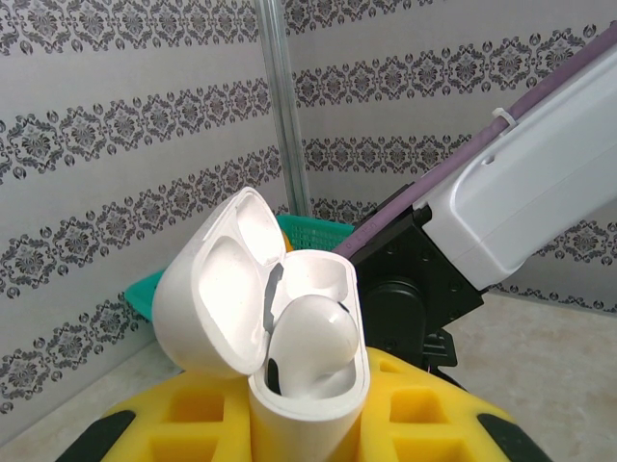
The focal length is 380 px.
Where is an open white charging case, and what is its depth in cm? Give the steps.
Pixel: (218, 279)
Edge pixels: (195, 234), (353, 421)
Size in the image = √((353 - 195)² + (421 - 234)²) = 245 px
Actual size ≈ 4.2 cm
Depth = focal length × actual size / size in the image = 380 × 4.2 / 245 = 6.5 cm
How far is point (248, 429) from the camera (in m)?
0.061
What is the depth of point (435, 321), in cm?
20.0
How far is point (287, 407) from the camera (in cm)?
6.1
